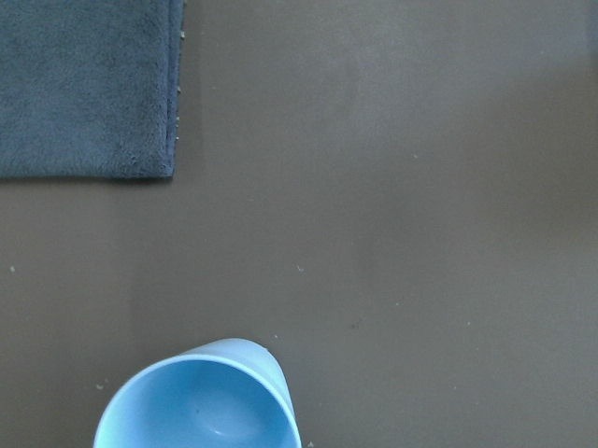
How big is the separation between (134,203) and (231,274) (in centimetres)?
7.0

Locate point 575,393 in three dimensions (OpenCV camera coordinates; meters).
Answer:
(0.152, 0.094, 0.237)

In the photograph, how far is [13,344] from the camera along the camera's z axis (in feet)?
0.804

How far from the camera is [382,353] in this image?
24.1 cm

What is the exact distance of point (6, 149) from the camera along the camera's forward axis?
239 mm

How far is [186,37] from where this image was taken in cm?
25.4

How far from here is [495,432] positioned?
0.237m

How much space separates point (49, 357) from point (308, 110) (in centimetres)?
20.4

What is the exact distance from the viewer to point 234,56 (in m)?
0.253

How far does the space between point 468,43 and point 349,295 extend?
0.161 metres

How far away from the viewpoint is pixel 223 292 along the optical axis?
245mm

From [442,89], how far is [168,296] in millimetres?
197

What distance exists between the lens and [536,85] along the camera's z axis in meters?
0.248

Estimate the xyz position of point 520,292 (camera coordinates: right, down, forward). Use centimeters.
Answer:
(12.3, 3.9, 24.1)

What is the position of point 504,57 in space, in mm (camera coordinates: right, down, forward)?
(118, -96, 250)

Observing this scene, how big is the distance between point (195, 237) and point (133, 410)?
3.85 inches

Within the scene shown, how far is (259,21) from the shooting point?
25.4 centimetres

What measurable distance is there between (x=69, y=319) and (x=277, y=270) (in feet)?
0.398
